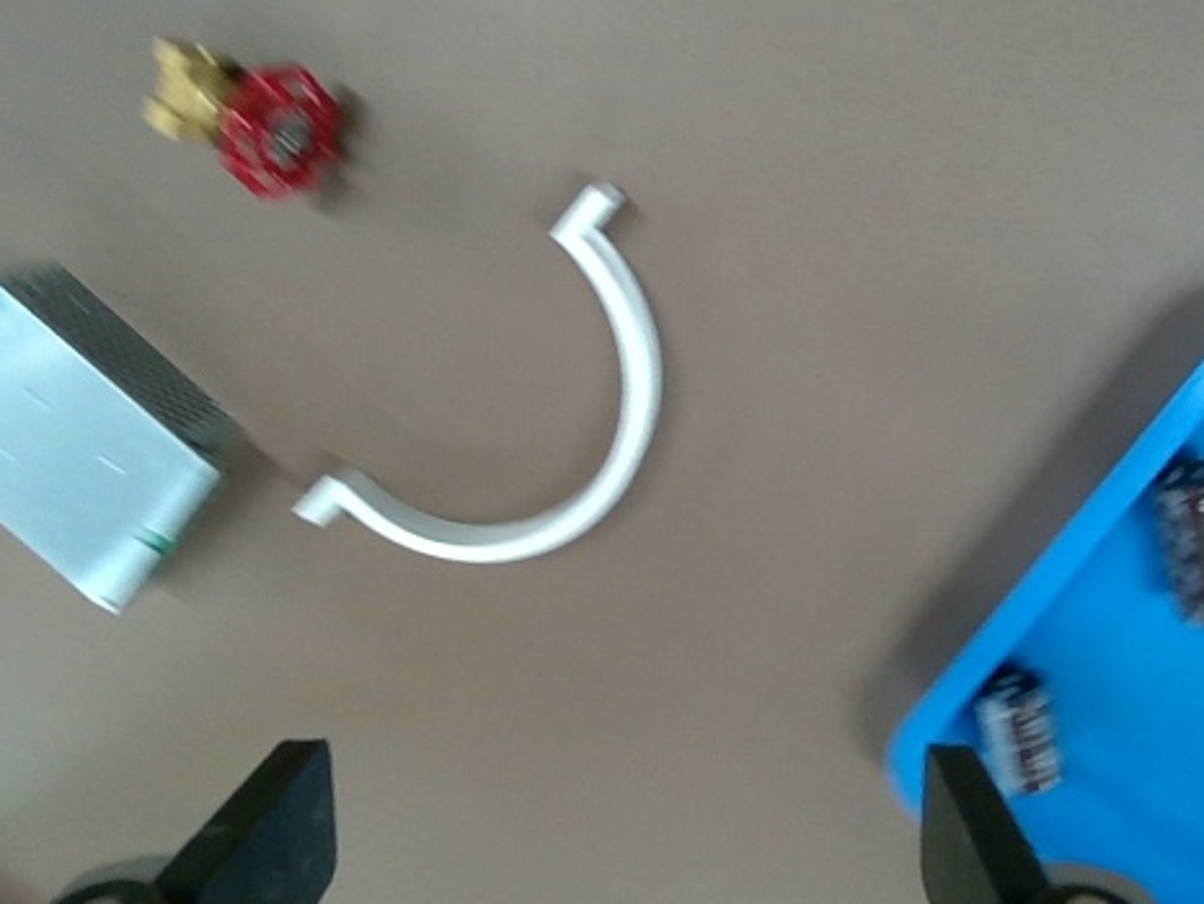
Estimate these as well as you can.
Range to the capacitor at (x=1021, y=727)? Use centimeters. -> Its depth is about 41.2 centimeters.
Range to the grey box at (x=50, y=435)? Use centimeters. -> Its depth is about 42.9 centimeters.
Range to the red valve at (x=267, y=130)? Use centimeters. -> Its depth is about 37.7 centimeters.
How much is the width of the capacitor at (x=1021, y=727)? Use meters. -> roughly 0.030 meters
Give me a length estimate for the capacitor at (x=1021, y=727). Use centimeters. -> Looks like 5.1 centimeters.
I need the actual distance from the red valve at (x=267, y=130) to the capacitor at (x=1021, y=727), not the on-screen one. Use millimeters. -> approx 381 millimeters
